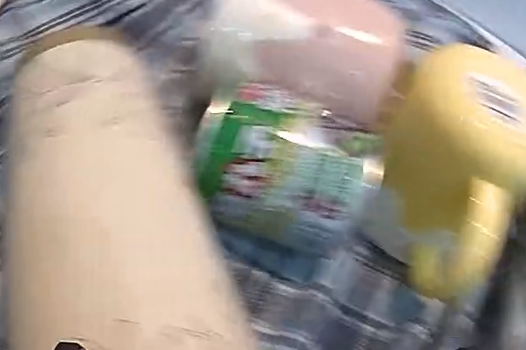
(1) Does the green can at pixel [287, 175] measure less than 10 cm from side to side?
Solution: Yes
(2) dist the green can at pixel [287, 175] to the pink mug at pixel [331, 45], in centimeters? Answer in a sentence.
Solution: Between the green can at pixel [287, 175] and the pink mug at pixel [331, 45], the distance is 7.2 cm.
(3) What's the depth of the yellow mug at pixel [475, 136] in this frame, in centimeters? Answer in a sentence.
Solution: The yellow mug at pixel [475, 136] sits 21.1 cm from the camera.
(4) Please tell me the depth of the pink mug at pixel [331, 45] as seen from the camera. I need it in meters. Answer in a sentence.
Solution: Seen from the camera, the pink mug at pixel [331, 45] lies at a depth of 0.239 m.
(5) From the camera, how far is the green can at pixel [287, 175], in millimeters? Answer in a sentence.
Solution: Seen from the camera, the green can at pixel [287, 175] lies at a depth of 209 mm.
